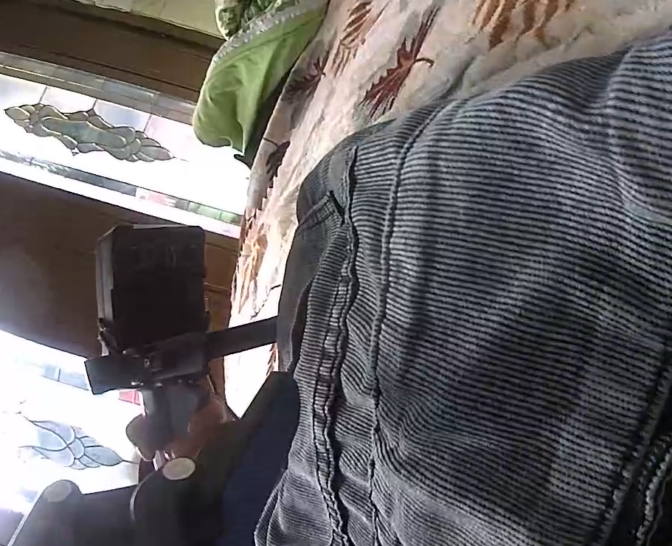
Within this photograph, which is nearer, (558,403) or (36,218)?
(558,403)

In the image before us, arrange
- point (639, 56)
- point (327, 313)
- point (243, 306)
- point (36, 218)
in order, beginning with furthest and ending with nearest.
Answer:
1. point (36, 218)
2. point (243, 306)
3. point (327, 313)
4. point (639, 56)

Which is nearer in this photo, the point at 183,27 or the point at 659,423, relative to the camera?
the point at 659,423

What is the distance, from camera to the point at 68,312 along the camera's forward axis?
42.69 inches

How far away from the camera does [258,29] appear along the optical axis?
66.7cm

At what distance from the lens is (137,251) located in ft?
0.971

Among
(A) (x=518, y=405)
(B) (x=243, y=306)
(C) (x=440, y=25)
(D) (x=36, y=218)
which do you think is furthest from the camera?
(D) (x=36, y=218)

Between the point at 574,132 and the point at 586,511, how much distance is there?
0.066 m

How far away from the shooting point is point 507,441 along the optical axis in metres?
0.076

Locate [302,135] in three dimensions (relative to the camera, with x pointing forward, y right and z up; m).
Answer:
(0.647, -0.053, 0.200)

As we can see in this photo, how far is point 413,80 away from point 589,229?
0.824 ft

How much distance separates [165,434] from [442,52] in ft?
1.023

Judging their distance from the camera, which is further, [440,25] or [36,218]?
[36,218]

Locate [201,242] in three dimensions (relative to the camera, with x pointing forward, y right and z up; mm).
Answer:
(348, -107, 23)

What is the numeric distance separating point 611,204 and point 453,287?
0.129 ft

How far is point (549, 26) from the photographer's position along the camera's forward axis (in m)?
0.154

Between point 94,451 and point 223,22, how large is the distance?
109.0 cm

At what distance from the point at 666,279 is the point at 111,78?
147.0 centimetres

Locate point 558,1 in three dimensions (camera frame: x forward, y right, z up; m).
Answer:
(0.153, 0.091, 0.119)

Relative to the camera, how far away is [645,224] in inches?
2.24

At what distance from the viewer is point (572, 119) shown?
0.219ft

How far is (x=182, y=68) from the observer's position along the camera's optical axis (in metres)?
1.249

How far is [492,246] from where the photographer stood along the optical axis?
0.086 metres
